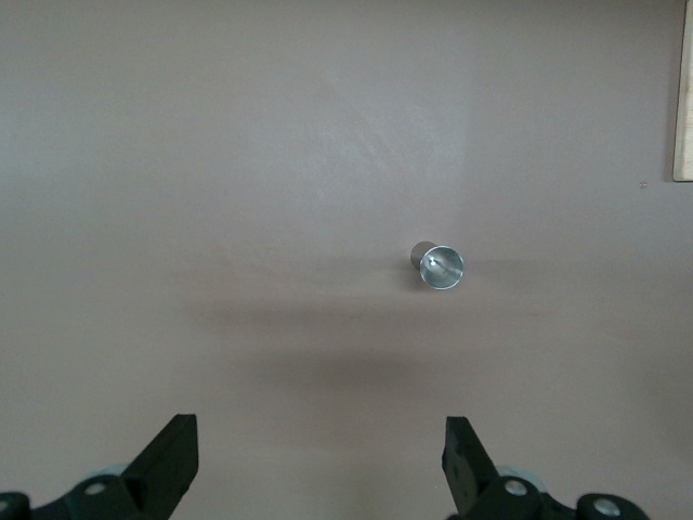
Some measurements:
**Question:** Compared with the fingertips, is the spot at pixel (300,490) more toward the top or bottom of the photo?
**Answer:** Bottom

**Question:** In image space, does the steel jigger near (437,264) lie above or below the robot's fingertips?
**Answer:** Above

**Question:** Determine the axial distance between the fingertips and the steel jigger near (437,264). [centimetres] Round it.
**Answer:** 31 cm

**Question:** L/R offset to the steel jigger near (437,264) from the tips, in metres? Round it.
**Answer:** Right: 0.11 m

